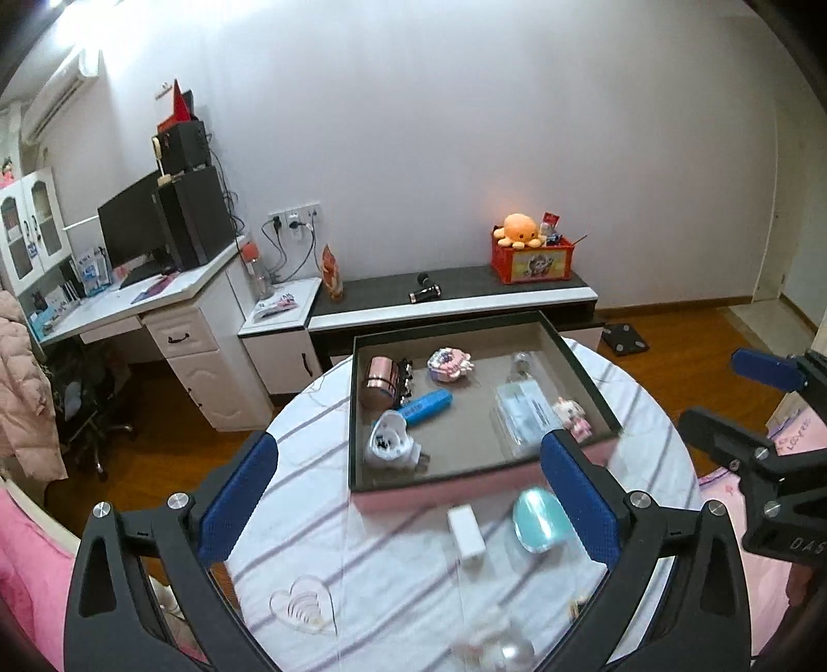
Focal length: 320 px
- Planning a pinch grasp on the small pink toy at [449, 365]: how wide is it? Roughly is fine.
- Around 6cm.
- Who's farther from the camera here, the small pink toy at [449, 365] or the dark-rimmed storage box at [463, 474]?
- The small pink toy.
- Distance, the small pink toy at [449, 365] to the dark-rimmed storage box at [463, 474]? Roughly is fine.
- Around 18cm.
